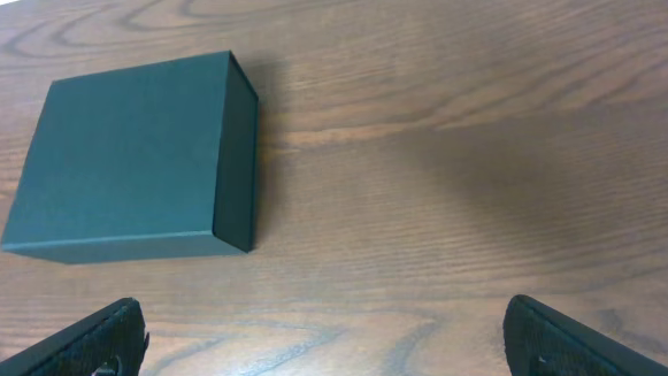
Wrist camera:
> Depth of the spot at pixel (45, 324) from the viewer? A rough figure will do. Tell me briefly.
About 0.37 meters.
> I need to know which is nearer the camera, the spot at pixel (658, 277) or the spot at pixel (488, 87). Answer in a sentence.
The spot at pixel (658, 277) is nearer.
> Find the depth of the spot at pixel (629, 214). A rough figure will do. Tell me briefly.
Close to 0.32 meters.
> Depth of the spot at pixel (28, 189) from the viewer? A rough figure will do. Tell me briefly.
Looks like 0.33 meters.
